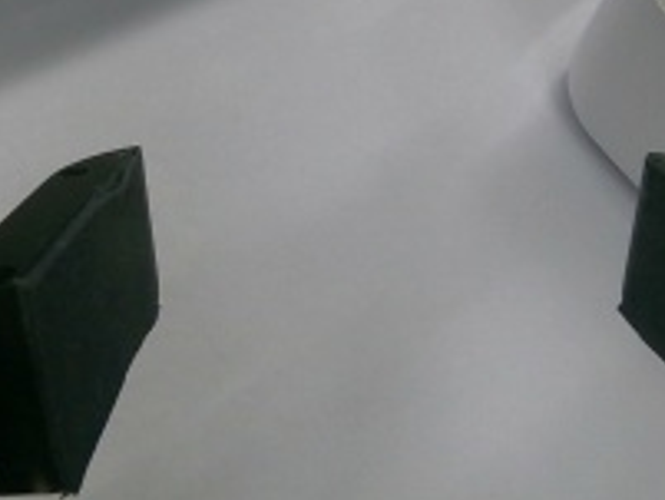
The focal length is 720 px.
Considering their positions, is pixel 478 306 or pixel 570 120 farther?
pixel 570 120

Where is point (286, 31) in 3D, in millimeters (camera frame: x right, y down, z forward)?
(-13, -63, 205)

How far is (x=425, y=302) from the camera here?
17.8 centimetres

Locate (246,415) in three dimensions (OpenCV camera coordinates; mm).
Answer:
(-19, 37, 163)

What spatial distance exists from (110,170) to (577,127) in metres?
0.15

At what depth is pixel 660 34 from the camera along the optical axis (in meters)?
0.15

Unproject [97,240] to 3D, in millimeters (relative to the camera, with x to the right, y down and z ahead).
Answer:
(-28, -1, 87)

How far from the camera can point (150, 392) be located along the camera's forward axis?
0.532 ft

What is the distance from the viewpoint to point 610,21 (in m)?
0.17

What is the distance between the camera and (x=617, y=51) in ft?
0.56

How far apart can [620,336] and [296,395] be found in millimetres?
83

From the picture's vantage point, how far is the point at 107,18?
199 mm

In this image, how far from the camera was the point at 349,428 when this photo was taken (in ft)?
0.54

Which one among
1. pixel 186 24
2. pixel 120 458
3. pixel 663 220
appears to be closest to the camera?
pixel 663 220

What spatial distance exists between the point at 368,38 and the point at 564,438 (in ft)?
0.40

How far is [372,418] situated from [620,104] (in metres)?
0.10

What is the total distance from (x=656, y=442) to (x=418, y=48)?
0.402 feet

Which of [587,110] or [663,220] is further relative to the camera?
[587,110]

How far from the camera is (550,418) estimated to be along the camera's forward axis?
170mm

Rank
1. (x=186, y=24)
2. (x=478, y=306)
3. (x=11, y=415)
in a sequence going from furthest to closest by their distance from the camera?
(x=186, y=24) > (x=478, y=306) > (x=11, y=415)

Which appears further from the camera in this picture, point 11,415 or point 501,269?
point 501,269

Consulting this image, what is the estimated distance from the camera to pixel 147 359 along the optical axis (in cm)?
16.5

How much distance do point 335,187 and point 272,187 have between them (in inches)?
0.64
